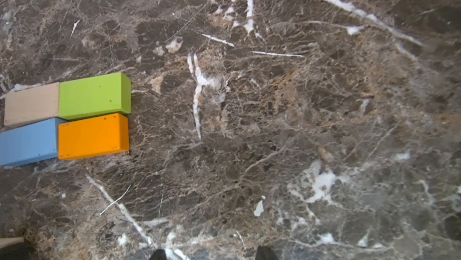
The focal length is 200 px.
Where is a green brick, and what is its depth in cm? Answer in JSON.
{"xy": [100, 95], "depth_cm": 17.0}
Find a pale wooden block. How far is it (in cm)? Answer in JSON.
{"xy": [32, 105], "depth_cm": 18.2}
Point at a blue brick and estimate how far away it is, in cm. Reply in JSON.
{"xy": [28, 144], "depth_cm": 17.6}
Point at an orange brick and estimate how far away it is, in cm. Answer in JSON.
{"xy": [96, 136], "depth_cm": 16.6}
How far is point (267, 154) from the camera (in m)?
0.155
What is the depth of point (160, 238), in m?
0.161
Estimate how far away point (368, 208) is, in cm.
13.8
